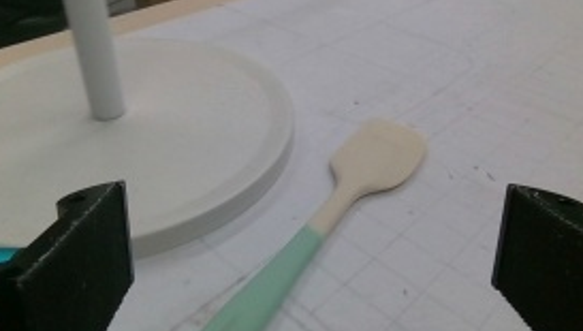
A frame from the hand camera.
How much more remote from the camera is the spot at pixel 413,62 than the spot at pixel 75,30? 5.4 inches.
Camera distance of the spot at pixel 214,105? 10.8 inches.
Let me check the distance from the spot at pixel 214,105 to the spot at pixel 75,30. 3.3 inches.
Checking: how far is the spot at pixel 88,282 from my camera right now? 3.1 inches.
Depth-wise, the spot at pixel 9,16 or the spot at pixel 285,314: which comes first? The spot at pixel 285,314.
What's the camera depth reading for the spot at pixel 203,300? 7.0 inches.
